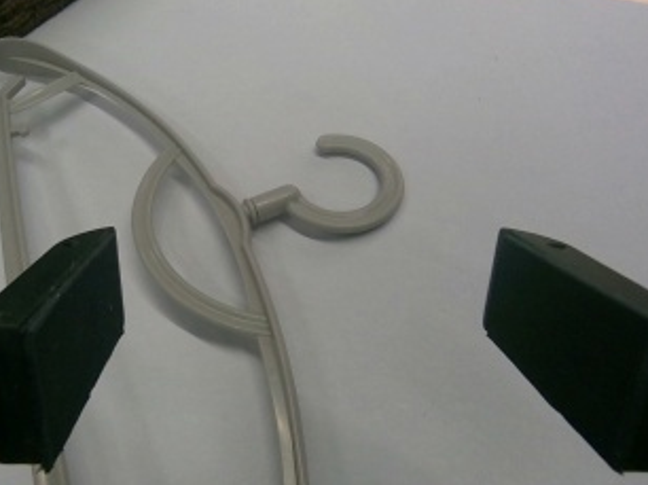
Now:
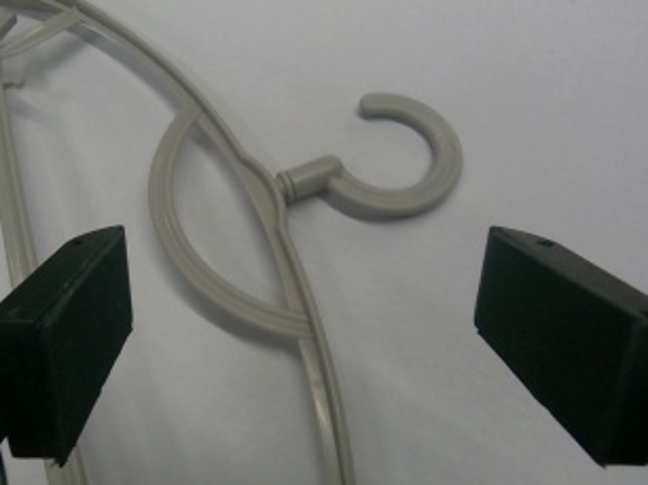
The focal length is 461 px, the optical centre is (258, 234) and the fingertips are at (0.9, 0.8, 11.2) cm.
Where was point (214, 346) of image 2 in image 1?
[185, 349]
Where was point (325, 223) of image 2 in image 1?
[285, 243]
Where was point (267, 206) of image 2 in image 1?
[234, 227]
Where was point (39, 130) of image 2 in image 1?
[39, 172]
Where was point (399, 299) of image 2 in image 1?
[350, 304]
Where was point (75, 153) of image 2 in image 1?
[69, 190]
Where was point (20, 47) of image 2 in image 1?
[26, 104]
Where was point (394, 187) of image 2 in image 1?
[345, 210]
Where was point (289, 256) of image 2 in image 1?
[252, 268]
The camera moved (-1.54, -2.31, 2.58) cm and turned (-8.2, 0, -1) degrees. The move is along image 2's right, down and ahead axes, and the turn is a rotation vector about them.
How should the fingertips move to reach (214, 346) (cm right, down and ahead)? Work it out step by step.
Same point in image 1: (185, 349)
Lens distortion: small
With the camera's turn undone = (185, 349) rotated by (8.2, 0, 1) degrees = (185, 280)
Shift in y = 280 - 346 = -66 px
Pixels from centre = 280 - 234 = 46 px
Depth = (focal length · move down - pixels from centre · move ahead) / shift = (461 · (-2.31) - 46 · 2.58) / (-66) = (-1064.91 - 118.68) / (-66) = -1183.59 / (-66) = 17.9 cm
Right of the camera = (x - centre x) · depth / focal length = (214 - 258) · 17.9 / 461 = -1.7 cm
Down from the camera = (y - centre y) · depth / focal length = (346 - 234) · 17.9 / 461 = 4.3 cm
Offset = (right, down, depth) - fingertips = (-1.7, 4.3, 17.9) - (0.9, 0.8, 11.2) = (-2.6, 3.5, 6.7) cm
Between the fingers? no
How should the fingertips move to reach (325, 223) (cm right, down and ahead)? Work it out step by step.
Same point in image 1: (285, 243)
Lens distortion: small
With the camera's turn undone = (285, 243) rotated by (8.2, 0, 1) degrees = (286, 177)
Shift in y = 177 - 223 = -46 px
Pixels from centre = 177 - 234 = -57 px
Depth = (focal length · move down - pixels from centre · move ahead) / shift = (461 · (-2.31) - (-57) · 2.58) / (-46) = (-1064.91 - (-147.06)) / (-46) = -917.85 / (-46) = 20.0 cm
Right of the camera = (x - centre x) · depth / focal length = (325 - 258) · 20.0 / 461 = 2.9 cm
Down from the camera = (y - centre y) · depth / focal length = (223 - 234) · 20.0 / 461 = -0.5 cm
Offset = (right, down, depth) - fingertips = (2.9, -0.5, 20.0) - (0.9, 0.8, 11.2) = (2.0, -1.3, 8.8) cm
Between the fingers? no
